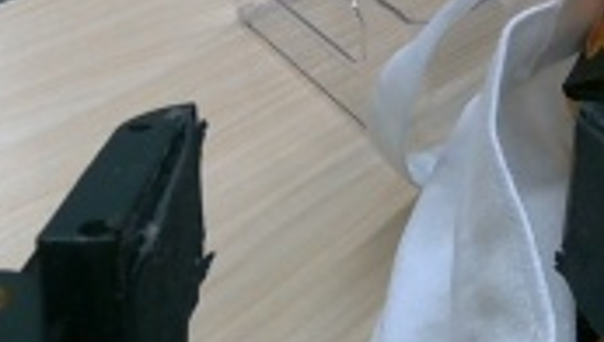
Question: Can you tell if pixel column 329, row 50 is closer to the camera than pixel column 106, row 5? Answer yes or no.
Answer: yes

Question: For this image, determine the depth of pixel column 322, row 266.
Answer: Pixel column 322, row 266 sits about 0.299 meters away.

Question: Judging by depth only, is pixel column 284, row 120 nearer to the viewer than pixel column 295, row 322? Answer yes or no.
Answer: no

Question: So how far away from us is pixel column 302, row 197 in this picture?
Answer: It's about 0.323 meters away.

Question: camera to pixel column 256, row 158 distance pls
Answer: I'd say 0.341 meters.

